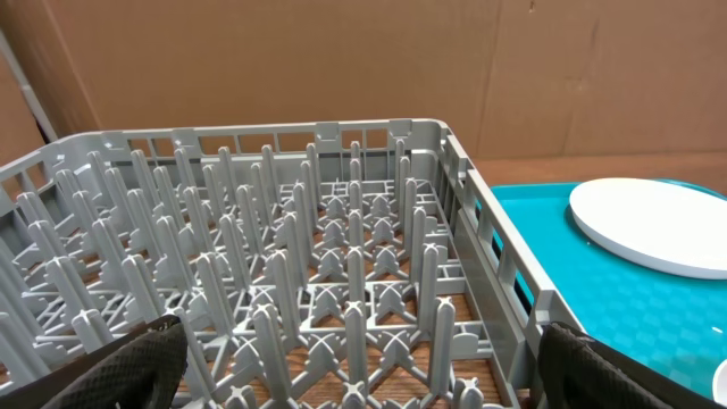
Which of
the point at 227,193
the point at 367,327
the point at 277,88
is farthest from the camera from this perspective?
the point at 277,88

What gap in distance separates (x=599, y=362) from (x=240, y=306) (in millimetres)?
293

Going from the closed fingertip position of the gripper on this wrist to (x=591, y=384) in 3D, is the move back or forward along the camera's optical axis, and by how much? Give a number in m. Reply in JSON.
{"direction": "back", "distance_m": 0.020}

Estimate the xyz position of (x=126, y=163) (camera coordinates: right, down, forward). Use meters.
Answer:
(-0.320, -0.057, 0.494)

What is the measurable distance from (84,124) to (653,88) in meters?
0.924

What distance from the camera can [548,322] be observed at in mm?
205

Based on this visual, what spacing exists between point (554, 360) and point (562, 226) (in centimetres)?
39.2

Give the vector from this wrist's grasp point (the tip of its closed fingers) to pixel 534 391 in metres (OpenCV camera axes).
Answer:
(0.108, 0.083, 0.134)

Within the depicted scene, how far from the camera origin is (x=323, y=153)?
0.493 m

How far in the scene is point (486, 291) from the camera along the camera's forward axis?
284 millimetres

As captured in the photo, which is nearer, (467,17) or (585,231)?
(585,231)

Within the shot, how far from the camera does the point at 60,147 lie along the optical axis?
439 mm

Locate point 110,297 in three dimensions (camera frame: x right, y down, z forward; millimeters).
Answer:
(-227, 82, 327)

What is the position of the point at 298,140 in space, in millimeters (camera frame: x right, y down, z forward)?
(-95, -94, 533)

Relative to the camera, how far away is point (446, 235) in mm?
395

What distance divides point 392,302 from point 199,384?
0.501ft

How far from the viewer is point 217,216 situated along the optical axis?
0.422 meters

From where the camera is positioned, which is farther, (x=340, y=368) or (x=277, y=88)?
(x=277, y=88)

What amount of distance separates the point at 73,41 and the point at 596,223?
2.521 ft

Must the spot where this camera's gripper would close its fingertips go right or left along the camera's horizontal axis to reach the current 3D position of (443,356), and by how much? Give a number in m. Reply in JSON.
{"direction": "right", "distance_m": 0.050}

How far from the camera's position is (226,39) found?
0.539 meters

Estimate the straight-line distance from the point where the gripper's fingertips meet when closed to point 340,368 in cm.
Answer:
18.1

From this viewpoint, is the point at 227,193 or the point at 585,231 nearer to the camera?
the point at 585,231

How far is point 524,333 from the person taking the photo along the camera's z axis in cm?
22.5

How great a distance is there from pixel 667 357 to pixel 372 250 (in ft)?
0.858

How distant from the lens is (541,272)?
0.214 meters

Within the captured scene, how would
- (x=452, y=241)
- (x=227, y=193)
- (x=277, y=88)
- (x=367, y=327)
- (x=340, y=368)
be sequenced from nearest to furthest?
(x=340, y=368)
(x=367, y=327)
(x=452, y=241)
(x=227, y=193)
(x=277, y=88)
